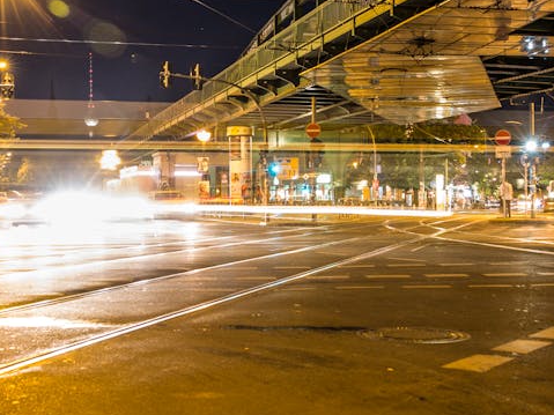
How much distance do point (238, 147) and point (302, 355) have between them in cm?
5166

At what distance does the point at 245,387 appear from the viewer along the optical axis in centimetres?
620

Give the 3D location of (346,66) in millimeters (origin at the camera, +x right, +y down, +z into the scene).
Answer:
(2680, -5386, 32926)

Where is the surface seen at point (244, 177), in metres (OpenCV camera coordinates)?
(-2.07, -2.01, 58.39)

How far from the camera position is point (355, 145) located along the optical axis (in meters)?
67.8

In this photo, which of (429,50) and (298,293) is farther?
(429,50)

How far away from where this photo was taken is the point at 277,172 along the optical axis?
172ft

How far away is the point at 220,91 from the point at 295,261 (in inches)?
1194

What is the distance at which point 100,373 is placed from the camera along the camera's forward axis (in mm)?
6745

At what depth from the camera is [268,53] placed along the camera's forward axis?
1476 inches

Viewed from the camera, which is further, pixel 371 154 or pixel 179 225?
pixel 371 154

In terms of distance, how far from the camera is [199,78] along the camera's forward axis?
3569 centimetres

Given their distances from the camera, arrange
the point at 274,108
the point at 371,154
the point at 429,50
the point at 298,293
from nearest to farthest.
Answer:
1. the point at 298,293
2. the point at 429,50
3. the point at 274,108
4. the point at 371,154

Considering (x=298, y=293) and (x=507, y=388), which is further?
(x=298, y=293)

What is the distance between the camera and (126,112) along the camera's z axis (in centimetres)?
7887

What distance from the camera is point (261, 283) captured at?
13.0 m

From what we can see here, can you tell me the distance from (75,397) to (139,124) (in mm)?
70813

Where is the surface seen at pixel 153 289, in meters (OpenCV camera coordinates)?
(-1.71, 1.15, 12.36)

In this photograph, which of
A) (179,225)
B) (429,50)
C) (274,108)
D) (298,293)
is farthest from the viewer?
(274,108)

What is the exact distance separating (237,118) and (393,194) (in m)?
22.6

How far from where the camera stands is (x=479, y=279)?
13353 millimetres

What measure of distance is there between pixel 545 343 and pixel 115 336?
4.04m

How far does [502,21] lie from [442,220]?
19123 millimetres
